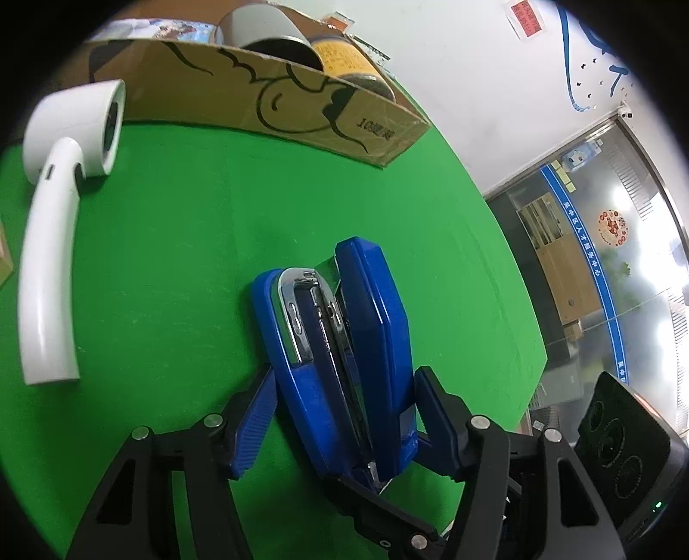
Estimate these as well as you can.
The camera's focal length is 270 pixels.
I want to know how far the shallow corrugated cardboard box at x=301, y=116 is from the camera.
[A] 8.1 cm [B] 36.1 cm [C] 17.1 cm [D] 3.9 cm
Answer: [C]
What's the z-distance of the green felt-like table cover at x=172, y=267 from the camera?
[A] 22.6 cm [B] 10.9 cm
Answer: [B]
In terms of distance to the camera, which is greater: the surface at x=401, y=91 or the surface at x=410, y=384?
[A] the surface at x=401, y=91 [B] the surface at x=410, y=384
Answer: [A]
Report the depth value at the blue stapler at x=339, y=357.
[A] 11.7 cm [B] 6.9 cm [C] 4.1 cm
Answer: [A]
